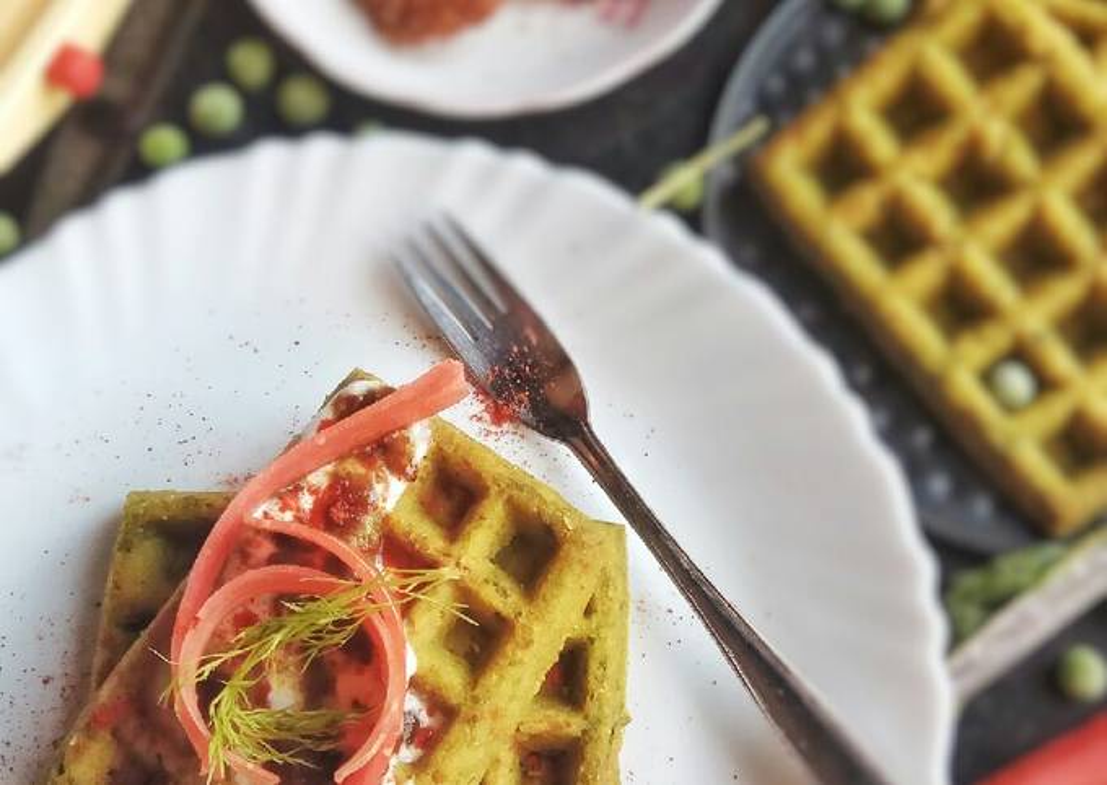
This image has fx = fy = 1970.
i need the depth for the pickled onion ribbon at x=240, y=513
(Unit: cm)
Around 41.6 centimeters.
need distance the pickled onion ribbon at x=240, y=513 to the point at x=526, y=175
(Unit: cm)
12.3 centimeters
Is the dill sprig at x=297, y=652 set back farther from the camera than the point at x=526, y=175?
no
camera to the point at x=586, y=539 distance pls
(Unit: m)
It's 0.433 meters away.
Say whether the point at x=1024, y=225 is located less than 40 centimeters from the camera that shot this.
no
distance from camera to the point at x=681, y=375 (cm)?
Close to 48.8 centimeters.
